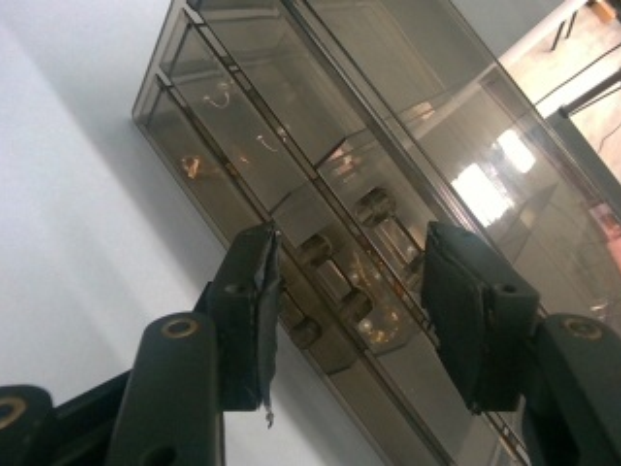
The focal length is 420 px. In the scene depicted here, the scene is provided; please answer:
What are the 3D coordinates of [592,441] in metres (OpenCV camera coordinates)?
(0.035, 0.026, 0.051)

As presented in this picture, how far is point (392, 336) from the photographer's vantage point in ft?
0.52

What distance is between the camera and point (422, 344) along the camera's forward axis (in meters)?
0.15

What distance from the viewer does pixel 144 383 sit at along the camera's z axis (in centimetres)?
5.7

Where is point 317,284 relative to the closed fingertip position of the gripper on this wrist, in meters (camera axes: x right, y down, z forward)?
(-0.007, 0.014, 0.057)

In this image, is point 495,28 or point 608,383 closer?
point 608,383

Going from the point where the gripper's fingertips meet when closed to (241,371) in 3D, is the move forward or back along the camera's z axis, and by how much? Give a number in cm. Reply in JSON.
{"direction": "back", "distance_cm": 4.0}

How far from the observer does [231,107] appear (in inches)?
6.37

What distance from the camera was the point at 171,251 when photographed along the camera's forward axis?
7.32 inches

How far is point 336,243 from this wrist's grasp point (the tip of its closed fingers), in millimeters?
44

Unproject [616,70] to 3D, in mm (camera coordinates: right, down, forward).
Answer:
(1050, -556, 1421)

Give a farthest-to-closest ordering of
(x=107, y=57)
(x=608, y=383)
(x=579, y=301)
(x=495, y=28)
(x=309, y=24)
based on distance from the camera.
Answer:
(x=495, y=28) > (x=107, y=57) > (x=579, y=301) > (x=309, y=24) > (x=608, y=383)

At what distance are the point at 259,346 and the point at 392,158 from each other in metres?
0.08

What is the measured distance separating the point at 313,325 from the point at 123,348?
7.5cm

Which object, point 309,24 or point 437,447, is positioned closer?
point 309,24

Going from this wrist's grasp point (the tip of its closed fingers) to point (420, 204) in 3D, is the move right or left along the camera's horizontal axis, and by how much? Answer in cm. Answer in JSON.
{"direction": "right", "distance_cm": 2.4}

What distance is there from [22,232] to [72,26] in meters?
0.12

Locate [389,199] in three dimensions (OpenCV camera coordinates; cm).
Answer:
(2.5, -1.1, 13.4)

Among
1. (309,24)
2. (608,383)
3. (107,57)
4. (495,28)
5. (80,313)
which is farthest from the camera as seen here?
(495,28)

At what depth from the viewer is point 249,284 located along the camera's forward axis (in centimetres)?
7.6

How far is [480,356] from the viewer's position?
0.07m

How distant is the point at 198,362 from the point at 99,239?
0.432 ft

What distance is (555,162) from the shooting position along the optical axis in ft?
0.70

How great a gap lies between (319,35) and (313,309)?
0.344 feet

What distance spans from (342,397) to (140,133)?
15.7 centimetres

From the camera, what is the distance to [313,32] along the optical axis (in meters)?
0.13

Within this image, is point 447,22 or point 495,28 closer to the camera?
point 447,22
